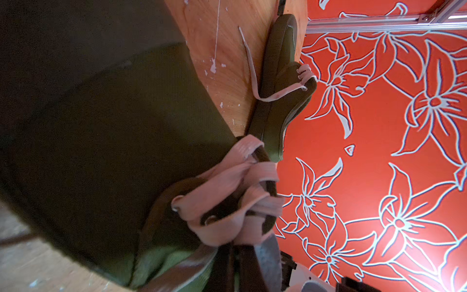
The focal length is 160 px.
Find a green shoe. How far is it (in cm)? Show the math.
Pixel: (276, 111)
Endpoints: (261, 83), (311, 94)
Size in pixels = sqrt((311 - 261)**2 + (94 - 83)**2) = 51 px
Actual size ~ 8.6 cm
Distance = focal length * actual size / size in pixels = 160 * 8.6 / 51 = 27.0 cm
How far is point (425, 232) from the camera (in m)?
0.555
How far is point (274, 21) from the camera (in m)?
0.312
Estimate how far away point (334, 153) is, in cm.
66.9
